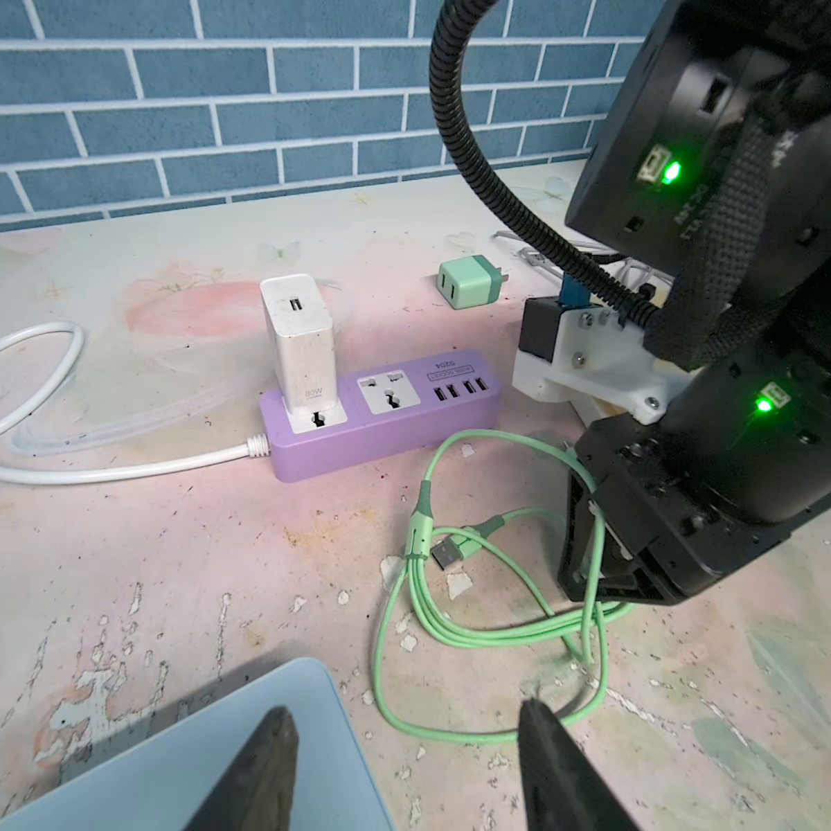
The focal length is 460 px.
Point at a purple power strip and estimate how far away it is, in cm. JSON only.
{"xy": [455, 385], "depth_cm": 30.9}
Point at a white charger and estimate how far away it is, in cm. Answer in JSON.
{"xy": [298, 318], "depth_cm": 25.2}
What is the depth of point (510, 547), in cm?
27.0
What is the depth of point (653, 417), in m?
0.19
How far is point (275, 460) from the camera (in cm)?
27.4
